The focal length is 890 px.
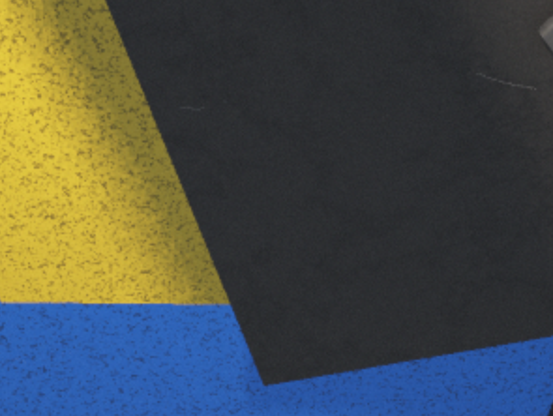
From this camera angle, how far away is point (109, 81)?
407 mm

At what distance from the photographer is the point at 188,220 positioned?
18.37 inches

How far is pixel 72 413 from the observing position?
1.97 m

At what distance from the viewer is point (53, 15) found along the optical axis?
38.3 cm

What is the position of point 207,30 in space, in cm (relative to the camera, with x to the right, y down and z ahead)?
(-3.1, -7.9, 39.1)

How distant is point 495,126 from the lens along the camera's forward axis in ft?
1.42

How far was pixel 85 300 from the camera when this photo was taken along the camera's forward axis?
505 mm

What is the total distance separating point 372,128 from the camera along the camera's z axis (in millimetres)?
431

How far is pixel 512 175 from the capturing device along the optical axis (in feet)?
1.49

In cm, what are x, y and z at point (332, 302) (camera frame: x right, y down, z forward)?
(3.2, 5.5, 51.4)

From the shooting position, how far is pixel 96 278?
49.3 centimetres
